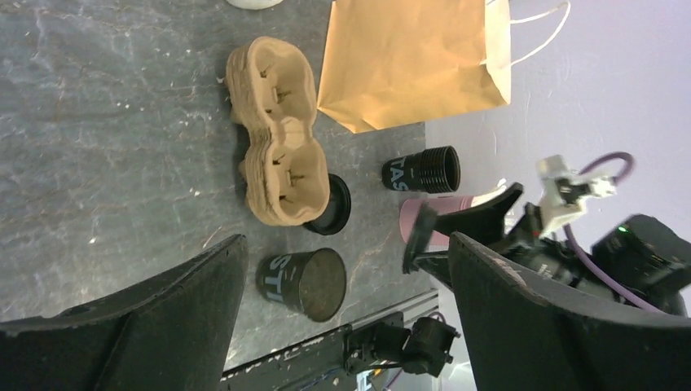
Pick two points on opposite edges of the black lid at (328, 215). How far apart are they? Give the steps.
True size ≈ 8.6 cm
Edge pixels: (320, 233), (345, 183)
Size in pixels = √((345 − 320)² + (233 − 183)²) = 56 px
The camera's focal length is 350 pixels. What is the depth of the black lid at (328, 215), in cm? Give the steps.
Depth = focal length × true size / size in pixels = 350 × 8.6 / 56 = 53.8 cm
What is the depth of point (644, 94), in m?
0.693
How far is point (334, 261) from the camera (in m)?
0.447
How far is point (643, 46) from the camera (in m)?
0.696
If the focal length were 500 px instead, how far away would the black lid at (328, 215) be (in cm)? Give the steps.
Depth = focal length × true size / size in pixels = 500 × 8.6 / 56 = 76.8 cm
